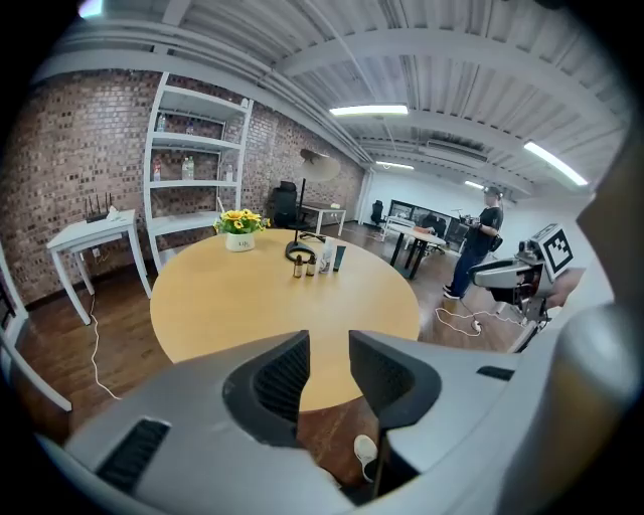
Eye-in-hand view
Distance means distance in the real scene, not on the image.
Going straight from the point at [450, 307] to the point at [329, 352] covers 2.42 m.
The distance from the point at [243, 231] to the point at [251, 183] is 2.10 m.
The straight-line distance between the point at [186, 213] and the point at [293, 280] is 2.02 m.
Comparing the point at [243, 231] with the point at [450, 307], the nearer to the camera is the point at [243, 231].
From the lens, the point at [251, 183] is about 2.21 m away.
